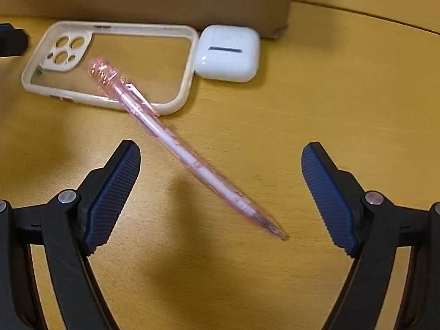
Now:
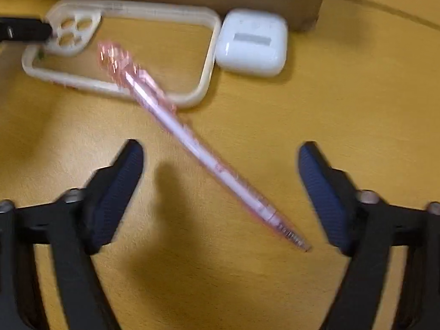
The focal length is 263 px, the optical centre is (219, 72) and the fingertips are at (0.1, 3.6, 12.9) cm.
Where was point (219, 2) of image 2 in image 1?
[197, 18]
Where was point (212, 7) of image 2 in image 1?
[190, 23]
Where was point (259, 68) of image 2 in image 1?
[233, 75]
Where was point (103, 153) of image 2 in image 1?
[99, 158]
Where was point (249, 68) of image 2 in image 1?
[225, 75]
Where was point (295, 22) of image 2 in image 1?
[266, 31]
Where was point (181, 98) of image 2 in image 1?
[164, 105]
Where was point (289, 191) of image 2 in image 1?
[265, 184]
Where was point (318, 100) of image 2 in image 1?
[291, 101]
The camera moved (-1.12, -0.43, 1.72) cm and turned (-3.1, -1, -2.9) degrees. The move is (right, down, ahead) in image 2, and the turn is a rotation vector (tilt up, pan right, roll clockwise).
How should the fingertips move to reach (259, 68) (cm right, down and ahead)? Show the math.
Same point in image 1: (233, 75)
Lens distortion: small
Corrected for the turn = (233, 75) rotated by (3.1, 1, 2.9) degrees = (238, 62)
Shift in x = 238 - 259 = -21 px
Pixels from centre = 238 - 219 = 19 px
Depth = (focal length × move right - pixels from centre × move ahead) / shift = (263 × (-1.12) - 19 × 1.72) / (-21) = (-294.56 - 32.68) / (-21) = -327.24 / (-21) = 15.6 cm
Right of the camera = (x - centre x) × depth / focal length = (259 - 219) × 15.6 / 263 = 2.4 cm
Down from the camera = (y - centre y) × depth / focal length = (68 - 72) × 15.6 / 263 = -0.2 cm
From the fingertips = (right, down, depth) - fingertips = (2.4, -0.2, 15.6) - (0.1, 3.6, 12.9) = (2.3, -3.8, 2.7) cm
Between the fingers? no
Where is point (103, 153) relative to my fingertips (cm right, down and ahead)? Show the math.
Same point in image 1: (99, 158)
Lens distortion: too large to triangulate
Depth by eye ≈ 13.7 cm
Right of the camera ≈ -6.8 cm
Down from the camera ≈ 4.7 cm
From the fingertips = (right, down, depth) - fingertips = (-6.8, 4.7, 13.7) - (0.1, 3.6, 12.9) = (-6.9, 1.1, 0.8) cm
Between the fingers? no
